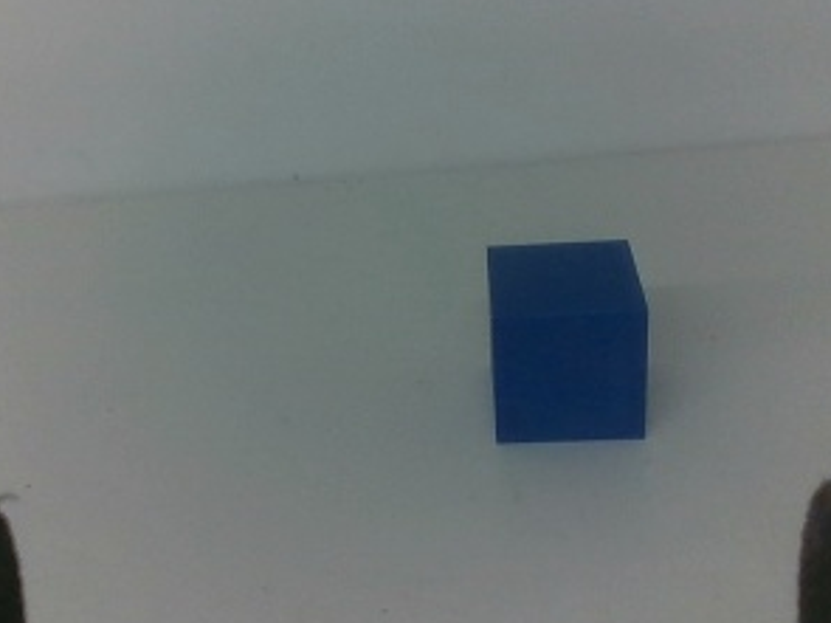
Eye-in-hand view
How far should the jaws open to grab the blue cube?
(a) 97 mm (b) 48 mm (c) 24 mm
b
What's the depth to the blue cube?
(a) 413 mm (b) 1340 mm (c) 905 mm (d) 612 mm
a
